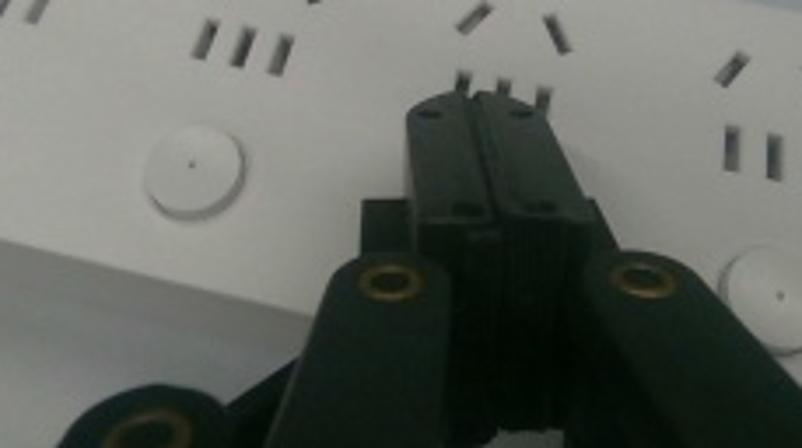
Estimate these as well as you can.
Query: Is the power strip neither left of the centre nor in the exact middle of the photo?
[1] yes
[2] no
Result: 2
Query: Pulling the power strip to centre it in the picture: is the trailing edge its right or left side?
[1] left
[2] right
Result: 1
